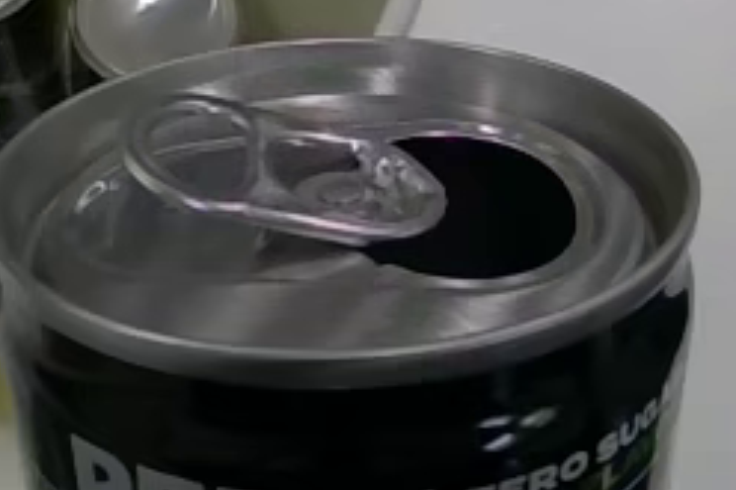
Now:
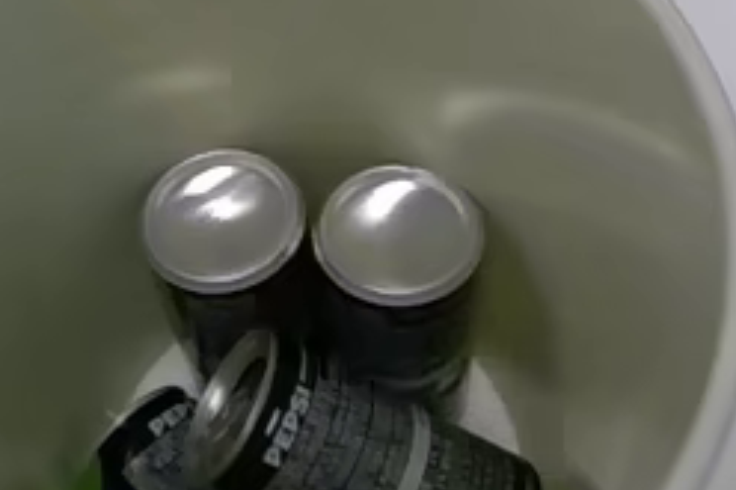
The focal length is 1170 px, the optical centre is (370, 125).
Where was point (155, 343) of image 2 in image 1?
out of view
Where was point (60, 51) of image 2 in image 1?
out of view
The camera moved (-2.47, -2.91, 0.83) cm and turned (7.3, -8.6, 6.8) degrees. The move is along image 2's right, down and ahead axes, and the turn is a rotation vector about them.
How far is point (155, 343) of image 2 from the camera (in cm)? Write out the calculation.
In image 1: out of view, so can't triangulate
Depth by eye ≈ 42.1 cm
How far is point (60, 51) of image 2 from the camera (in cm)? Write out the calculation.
In image 1: out of view, so can't triangulate
Depth by eye ≈ 31.2 cm
